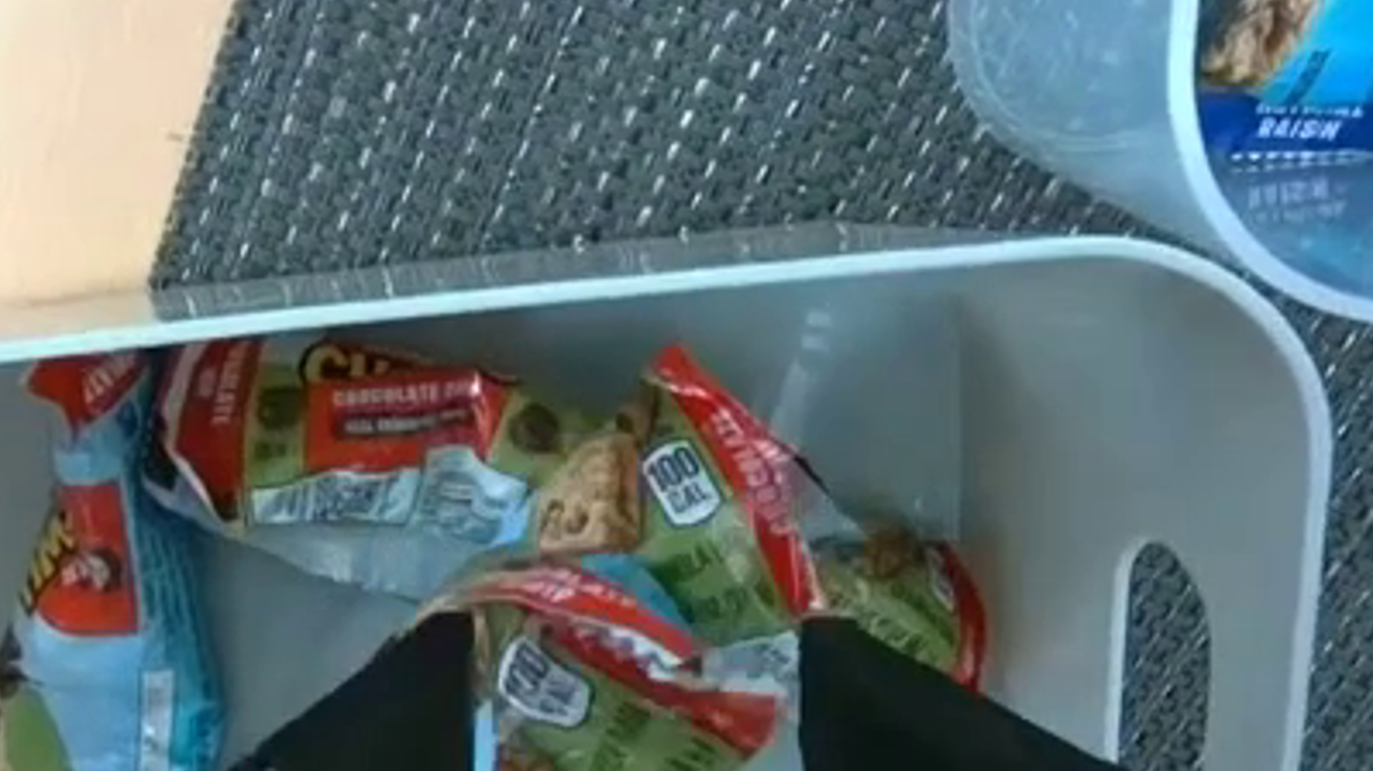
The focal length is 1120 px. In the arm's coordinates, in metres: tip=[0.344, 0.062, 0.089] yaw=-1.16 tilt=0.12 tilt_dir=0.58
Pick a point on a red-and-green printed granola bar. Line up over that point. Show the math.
Red-and-green printed granola bar: at (597, 714)
Where the gripper would land: (629, 604)
Gap right in the picture ≈ -0.004 m
Gap up in the picture ≈ -0.014 m
Picture right, in the arm's axes = (cos(yaw), sin(yaw)) = (cos(-1.16), sin(-1.16)) = (0.399, -0.917)
Picture up, in the arm's axes = (-sin(yaw), cos(yaw)) = (0.917, 0.399)
Move = gap right · picture right + gap up · picture up = -0.004 · (0.399, -0.917) + (-0.014) · (0.917, 0.399) = (-0.014, -0.002) m
Goal = tip + move = (0.344, 0.062) + (-0.014, -0.002) = (0.330, 0.060) m
Distance to move = √((-0.014)² + (-0.002)²) = 0.014 m
Lined up before moving (within 0.02 m)? 0.014 < 0.02, so yes
